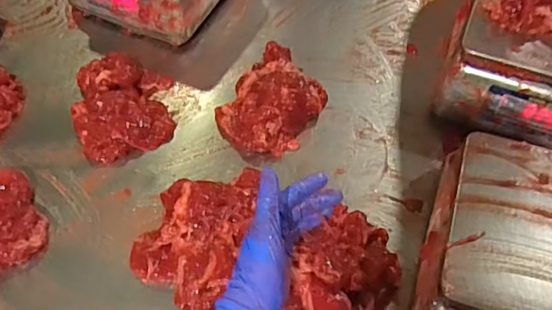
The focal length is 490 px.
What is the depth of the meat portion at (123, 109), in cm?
67.1
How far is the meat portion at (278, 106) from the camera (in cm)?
66.8
